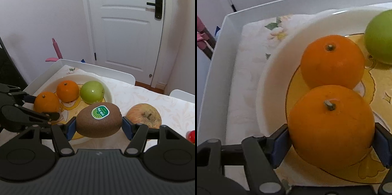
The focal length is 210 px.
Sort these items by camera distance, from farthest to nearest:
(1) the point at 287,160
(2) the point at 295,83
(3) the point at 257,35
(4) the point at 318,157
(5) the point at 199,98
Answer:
1. (5) the point at 199,98
2. (3) the point at 257,35
3. (2) the point at 295,83
4. (1) the point at 287,160
5. (4) the point at 318,157

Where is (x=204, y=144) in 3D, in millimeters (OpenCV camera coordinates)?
(-47, 24, 99)

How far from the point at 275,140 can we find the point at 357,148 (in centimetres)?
4.9

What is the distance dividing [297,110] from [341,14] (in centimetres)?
13.9

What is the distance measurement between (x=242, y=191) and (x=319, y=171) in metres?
0.102

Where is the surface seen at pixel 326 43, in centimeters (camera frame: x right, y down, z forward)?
(2.7, -4.6, 17.4)

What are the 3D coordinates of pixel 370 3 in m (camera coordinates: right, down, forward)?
(0.098, -0.125, 0.245)

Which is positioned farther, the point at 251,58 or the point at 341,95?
the point at 251,58

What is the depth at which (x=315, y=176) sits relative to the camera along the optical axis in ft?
0.478

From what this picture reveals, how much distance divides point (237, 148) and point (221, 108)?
0.117 metres

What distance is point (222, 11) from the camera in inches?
46.42

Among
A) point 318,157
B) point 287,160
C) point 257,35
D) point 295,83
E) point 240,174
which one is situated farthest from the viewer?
point 257,35

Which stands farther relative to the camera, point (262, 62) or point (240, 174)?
point (262, 62)

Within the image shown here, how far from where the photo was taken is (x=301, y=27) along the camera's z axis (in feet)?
0.708

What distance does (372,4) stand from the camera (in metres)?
0.245

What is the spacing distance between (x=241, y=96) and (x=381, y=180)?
15.8 centimetres

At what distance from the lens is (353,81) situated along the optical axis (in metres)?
0.175

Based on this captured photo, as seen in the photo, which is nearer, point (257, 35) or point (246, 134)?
point (246, 134)

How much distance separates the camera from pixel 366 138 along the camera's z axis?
0.400 feet

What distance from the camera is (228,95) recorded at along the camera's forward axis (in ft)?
0.741

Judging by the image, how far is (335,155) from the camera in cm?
12.1

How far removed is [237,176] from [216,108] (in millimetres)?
71

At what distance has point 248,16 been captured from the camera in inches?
10.40
